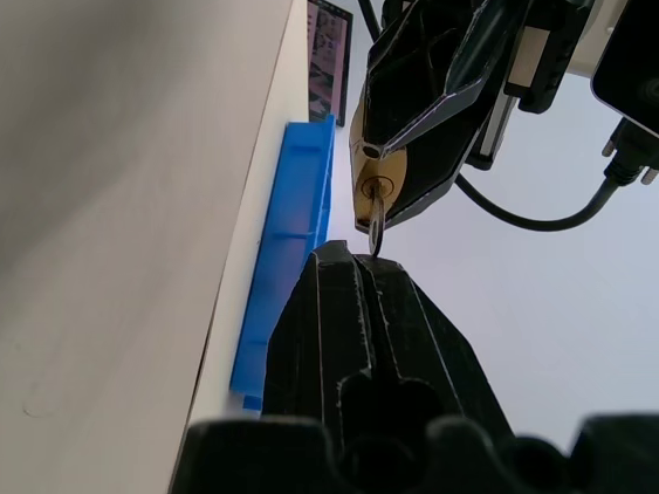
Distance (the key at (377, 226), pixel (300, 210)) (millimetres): 389
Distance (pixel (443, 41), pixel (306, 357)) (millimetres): 75
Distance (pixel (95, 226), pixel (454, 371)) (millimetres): 145
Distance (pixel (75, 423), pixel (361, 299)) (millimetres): 148
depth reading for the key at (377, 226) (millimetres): 106
